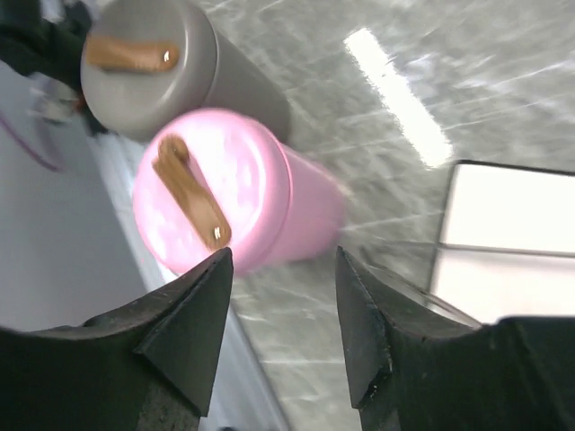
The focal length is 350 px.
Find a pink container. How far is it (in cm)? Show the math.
Location: (280, 202)
Opposite edges: (236, 273), (241, 116)
Span in pixels = √((241 − 236)² + (273 − 116)²) = 157 px
Physical span ≈ 9.3 cm
Depth = focal length × physical span ÷ span in pixels = 350 × 9.3 ÷ 157 = 20.7 cm
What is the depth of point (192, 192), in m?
0.207
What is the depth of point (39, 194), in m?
0.504
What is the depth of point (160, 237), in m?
0.221
